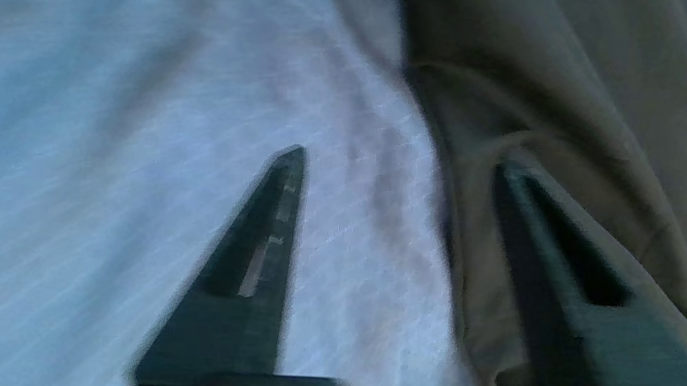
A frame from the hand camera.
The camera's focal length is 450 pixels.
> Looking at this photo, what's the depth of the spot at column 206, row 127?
133mm
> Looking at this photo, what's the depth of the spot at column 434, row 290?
188mm
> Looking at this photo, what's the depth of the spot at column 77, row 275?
136mm
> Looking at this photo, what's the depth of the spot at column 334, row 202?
156mm
